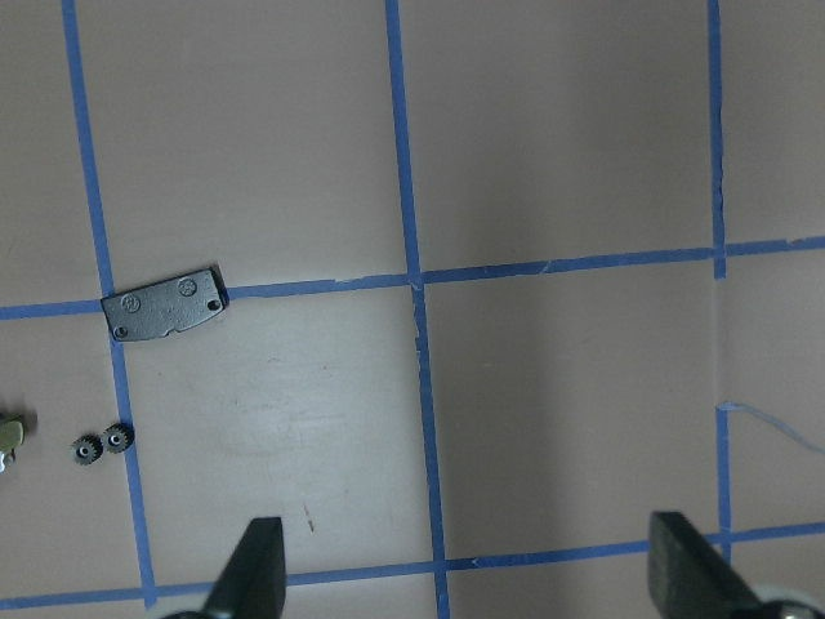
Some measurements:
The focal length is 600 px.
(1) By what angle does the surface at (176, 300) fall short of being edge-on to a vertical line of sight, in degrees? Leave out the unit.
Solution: 89
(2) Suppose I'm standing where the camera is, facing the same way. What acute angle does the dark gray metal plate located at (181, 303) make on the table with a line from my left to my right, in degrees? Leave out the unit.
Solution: 17
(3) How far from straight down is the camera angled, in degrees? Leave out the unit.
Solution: 6
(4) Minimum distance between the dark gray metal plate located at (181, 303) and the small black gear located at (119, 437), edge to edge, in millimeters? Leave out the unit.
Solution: 67
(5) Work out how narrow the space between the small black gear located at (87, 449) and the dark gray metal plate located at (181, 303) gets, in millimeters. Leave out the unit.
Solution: 80
